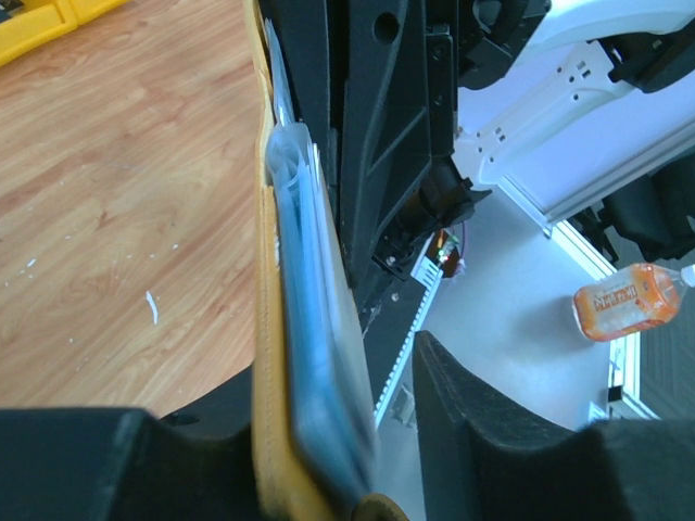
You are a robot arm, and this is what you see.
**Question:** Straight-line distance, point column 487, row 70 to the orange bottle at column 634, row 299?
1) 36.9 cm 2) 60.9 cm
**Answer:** 2) 60.9 cm

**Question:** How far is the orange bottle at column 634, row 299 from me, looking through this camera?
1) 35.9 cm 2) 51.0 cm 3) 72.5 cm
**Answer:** 3) 72.5 cm

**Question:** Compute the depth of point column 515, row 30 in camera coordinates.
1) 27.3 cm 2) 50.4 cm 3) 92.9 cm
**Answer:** 1) 27.3 cm

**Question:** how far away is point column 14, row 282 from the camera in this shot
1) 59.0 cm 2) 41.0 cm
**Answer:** 2) 41.0 cm

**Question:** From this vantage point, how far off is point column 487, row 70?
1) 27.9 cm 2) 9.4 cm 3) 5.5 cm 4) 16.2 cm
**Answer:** 1) 27.9 cm

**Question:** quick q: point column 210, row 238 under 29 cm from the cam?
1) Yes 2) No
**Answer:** 2) No

